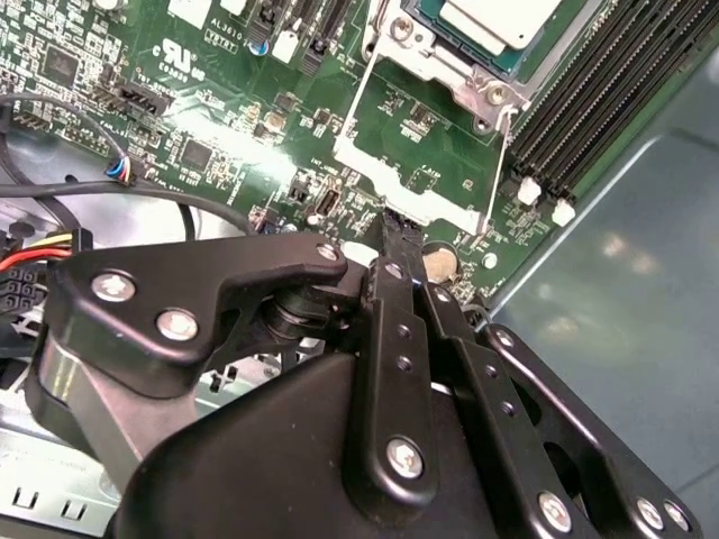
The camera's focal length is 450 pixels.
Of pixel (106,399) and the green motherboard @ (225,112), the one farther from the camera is the green motherboard @ (225,112).
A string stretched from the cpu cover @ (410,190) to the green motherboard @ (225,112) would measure 3.4 inches.
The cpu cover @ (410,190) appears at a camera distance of 8.0 inches.
